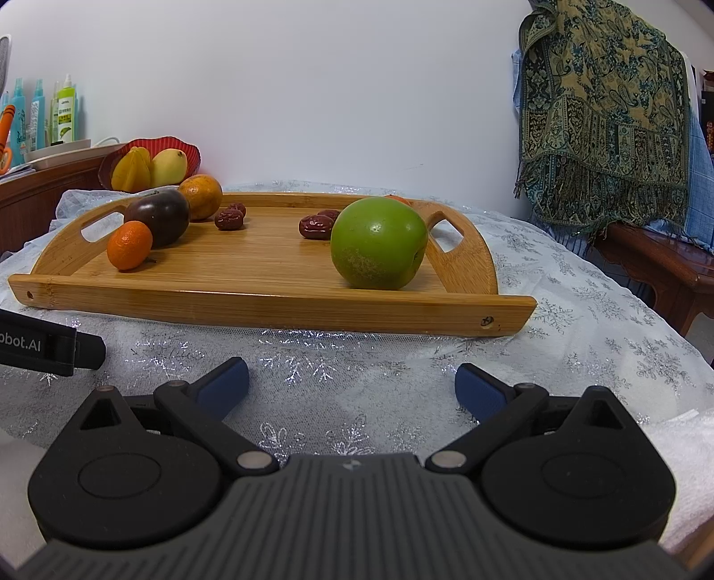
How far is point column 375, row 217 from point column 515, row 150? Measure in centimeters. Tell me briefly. That's roughly 68.5cm.
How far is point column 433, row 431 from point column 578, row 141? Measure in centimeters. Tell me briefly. That's roughly 68.3cm.
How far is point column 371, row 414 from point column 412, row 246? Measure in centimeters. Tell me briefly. That's roughly 9.3cm.
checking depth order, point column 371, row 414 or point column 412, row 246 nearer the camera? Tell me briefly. Going with point column 371, row 414.
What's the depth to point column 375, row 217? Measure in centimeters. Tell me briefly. Roughly 18.4cm from the viewpoint.
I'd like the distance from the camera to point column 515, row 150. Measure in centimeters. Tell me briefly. 68.3cm from the camera.
